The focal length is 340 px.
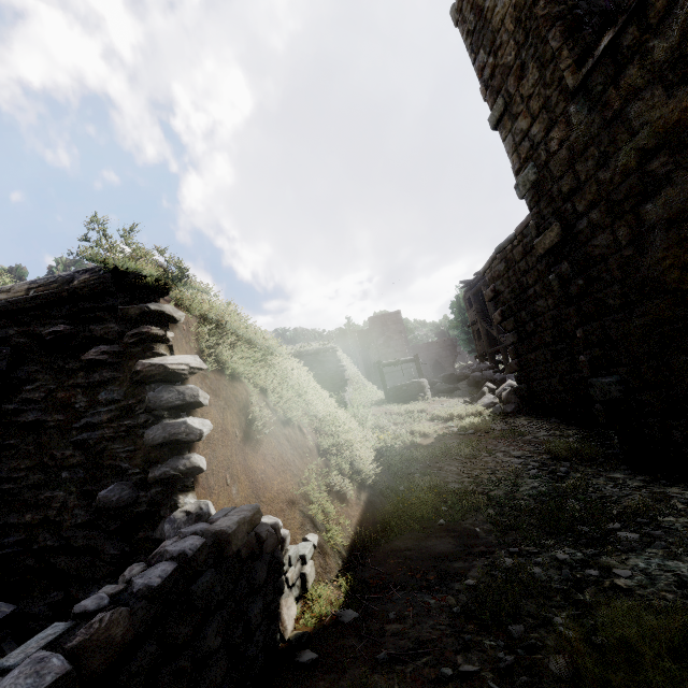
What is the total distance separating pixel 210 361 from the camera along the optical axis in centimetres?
333

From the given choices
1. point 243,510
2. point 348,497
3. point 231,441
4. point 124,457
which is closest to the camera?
point 243,510

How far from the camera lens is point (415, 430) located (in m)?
9.02

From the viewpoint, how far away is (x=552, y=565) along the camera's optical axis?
115 inches

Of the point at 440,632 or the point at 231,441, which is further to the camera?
the point at 231,441

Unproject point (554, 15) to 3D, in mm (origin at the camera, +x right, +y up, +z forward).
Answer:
(3272, 5113, 5355)

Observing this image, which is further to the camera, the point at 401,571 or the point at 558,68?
the point at 558,68

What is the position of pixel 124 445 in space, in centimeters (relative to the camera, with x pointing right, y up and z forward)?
(-160, -74, 251)

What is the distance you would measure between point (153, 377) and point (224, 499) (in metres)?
1.08

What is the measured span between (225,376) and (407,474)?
4.07 m

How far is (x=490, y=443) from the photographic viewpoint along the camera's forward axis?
7.62 m

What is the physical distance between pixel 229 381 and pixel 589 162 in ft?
20.2

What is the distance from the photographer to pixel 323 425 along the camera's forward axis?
5133 millimetres

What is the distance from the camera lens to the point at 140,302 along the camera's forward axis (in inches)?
112

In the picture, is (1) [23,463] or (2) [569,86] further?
(2) [569,86]

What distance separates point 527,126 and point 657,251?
349 cm

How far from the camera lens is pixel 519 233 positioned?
9.43m

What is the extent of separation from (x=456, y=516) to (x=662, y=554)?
187cm

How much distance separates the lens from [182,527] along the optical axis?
213 cm

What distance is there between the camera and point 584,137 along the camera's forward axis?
530cm

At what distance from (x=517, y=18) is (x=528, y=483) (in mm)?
7988

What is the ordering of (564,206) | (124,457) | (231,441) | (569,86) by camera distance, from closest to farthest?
1. (124,457)
2. (231,441)
3. (569,86)
4. (564,206)

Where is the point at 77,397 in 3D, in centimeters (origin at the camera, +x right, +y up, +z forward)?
(-211, -42, 272)
